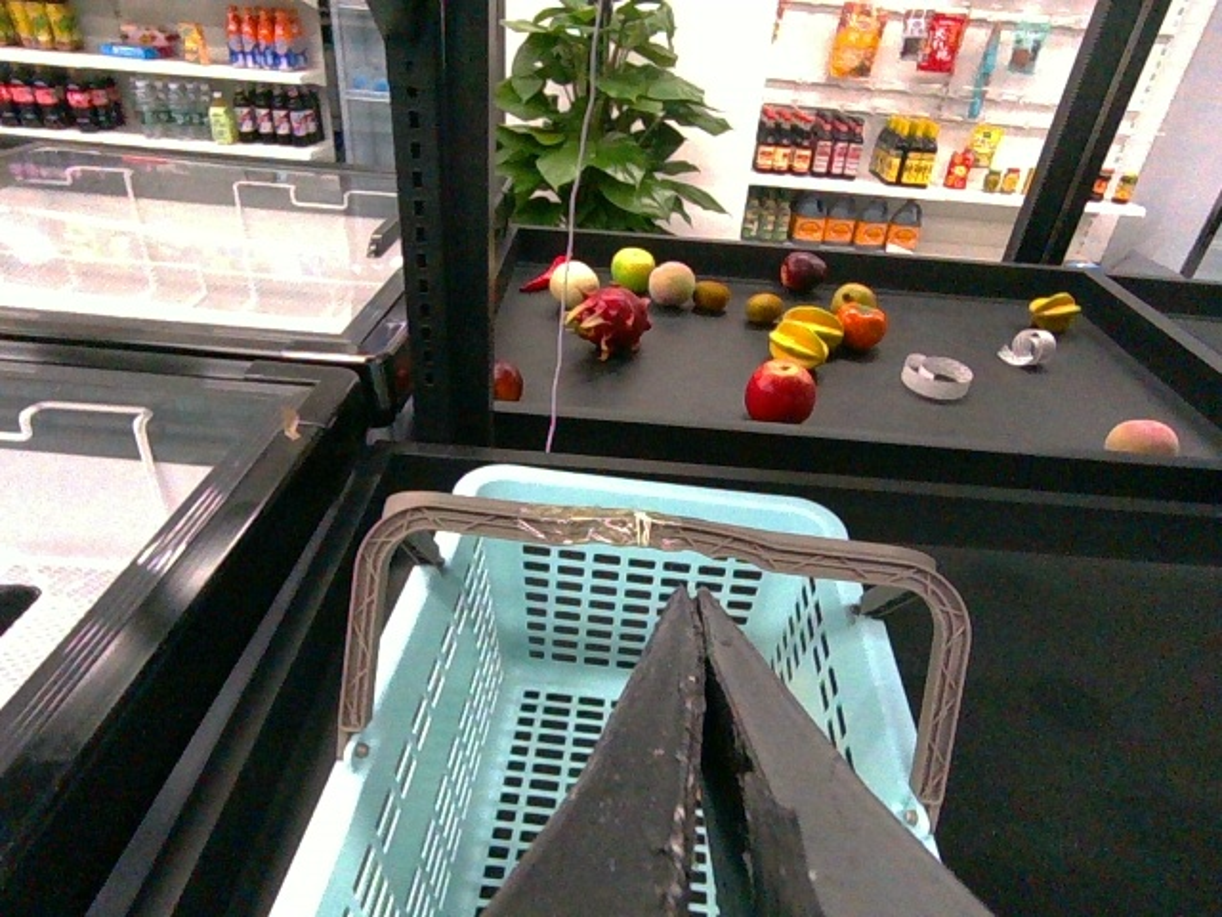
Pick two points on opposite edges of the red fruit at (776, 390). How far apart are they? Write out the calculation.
Physical size: about 9.3 cm
Edge pixels: (747, 388), (816, 393)
Size in the image = sqrt((816 - 747)^2 + (393 - 388)^2) = 69 px
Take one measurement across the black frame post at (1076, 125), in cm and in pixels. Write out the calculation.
Physical size: about 14.3 cm
Edge pixels: (1054, 116), (1112, 140)
Size in the image = sqrt((1112 - 1054)^2 + (140 - 116)^2) = 63 px
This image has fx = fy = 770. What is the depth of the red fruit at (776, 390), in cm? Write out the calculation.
Depth = focal length * physical size / size in the image = 770 * 9.3 / 69 = 103.8 cm
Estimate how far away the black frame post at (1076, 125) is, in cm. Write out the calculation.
Depth = focal length * physical size / size in the image = 770 * 14.3 / 63 = 174.8 cm
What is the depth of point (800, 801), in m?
0.065
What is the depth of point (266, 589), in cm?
60.0
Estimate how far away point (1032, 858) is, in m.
0.573
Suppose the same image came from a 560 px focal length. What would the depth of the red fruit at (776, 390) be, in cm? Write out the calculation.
Depth = focal length * physical size / size in the image = 560 * 9.3 / 69 = 75.5 cm
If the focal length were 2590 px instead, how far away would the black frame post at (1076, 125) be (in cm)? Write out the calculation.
Depth = focal length * physical size / size in the image = 2590 * 14.3 / 63 = 587.9 cm
